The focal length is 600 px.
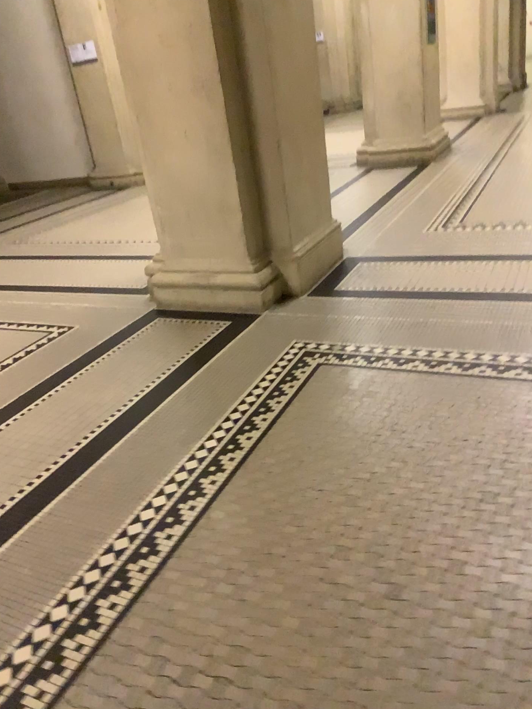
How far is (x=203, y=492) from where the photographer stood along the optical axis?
6.09 feet

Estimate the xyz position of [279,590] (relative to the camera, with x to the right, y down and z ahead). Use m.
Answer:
(0.03, 0.57, 1.46)

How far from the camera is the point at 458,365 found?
2.32 meters

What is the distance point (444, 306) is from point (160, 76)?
5.87 ft

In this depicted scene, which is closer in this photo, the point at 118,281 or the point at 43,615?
the point at 43,615

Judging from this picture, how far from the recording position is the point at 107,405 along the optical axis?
2463 mm

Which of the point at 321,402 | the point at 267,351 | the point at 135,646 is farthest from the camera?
the point at 267,351

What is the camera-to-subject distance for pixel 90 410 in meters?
2.44

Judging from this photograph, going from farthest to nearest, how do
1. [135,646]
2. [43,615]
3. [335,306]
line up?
[335,306], [43,615], [135,646]

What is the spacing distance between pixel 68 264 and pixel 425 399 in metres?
3.52

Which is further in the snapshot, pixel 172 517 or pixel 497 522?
pixel 172 517

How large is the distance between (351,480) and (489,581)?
505mm

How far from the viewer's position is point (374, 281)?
133 inches

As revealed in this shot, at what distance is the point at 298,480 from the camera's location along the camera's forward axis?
1834 mm

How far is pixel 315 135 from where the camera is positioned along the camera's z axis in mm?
3493

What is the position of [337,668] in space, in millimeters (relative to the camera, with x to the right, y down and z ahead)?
(148, 648, 1242)

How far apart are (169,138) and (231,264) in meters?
0.72

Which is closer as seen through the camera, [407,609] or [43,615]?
[407,609]

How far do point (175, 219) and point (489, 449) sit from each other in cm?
212

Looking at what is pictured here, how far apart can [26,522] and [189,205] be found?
1913 millimetres

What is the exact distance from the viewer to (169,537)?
1.69m

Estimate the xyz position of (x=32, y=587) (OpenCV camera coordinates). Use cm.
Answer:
(-62, 61, 158)

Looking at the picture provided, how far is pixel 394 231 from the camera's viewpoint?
13.8 feet
